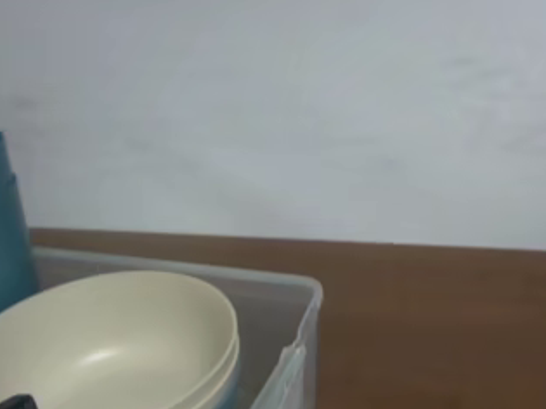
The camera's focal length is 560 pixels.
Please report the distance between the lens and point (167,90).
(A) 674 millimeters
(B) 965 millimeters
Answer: A
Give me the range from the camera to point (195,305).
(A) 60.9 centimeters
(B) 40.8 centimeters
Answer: B
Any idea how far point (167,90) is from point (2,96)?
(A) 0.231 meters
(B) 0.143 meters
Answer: A
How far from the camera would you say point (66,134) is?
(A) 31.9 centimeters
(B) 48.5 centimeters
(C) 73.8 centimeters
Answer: C
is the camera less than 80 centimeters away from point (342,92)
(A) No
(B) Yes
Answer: B
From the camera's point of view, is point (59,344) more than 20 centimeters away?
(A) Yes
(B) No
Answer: A
